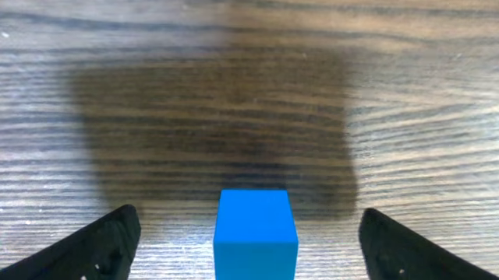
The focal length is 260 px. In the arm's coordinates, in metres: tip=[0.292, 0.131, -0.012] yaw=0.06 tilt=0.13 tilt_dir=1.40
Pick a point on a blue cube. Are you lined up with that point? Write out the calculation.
Blue cube: pixel (255, 242)
Going straight down, the gripper lands at: (249, 220)
Offset right in the image ≈ 0.002 m
Offset up in the image ≈ 0.010 m, ignoring height (the point only appears below the landing spot because of the viewpoint)
Image right, in the arm's axes = (cos(yaw), sin(yaw)) = (cos(0.06), sin(0.06)) = (0.998, 0.060)
Image up, in the arm's axes = (-sin(yaw), cos(yaw)) = (-0.060, 0.998)
Move = offset right × image right + offset up × image up = 0.002 × (0.998, 0.060) + 0.010 × (-0.060, 0.998) = (0.001, 0.010) m
New position = tip + move = (0.292, 0.131) + (0.001, 0.010) = (0.293, 0.141) m
Distance to move = √(0.001² + 0.010²) = 0.010 m
Lined up (within 0.02 m)? 0.010 < 0.02, so yes
